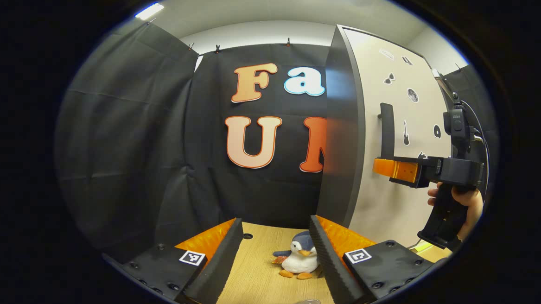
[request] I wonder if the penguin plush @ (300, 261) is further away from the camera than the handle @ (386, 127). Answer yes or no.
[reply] yes
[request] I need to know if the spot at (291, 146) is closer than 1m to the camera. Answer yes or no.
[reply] yes
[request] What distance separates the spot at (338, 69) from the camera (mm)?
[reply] 379mm
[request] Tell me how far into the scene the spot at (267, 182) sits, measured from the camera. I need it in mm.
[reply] 754mm
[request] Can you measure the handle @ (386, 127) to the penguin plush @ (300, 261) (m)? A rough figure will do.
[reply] 0.47m
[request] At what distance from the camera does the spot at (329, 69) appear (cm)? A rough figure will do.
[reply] 51cm
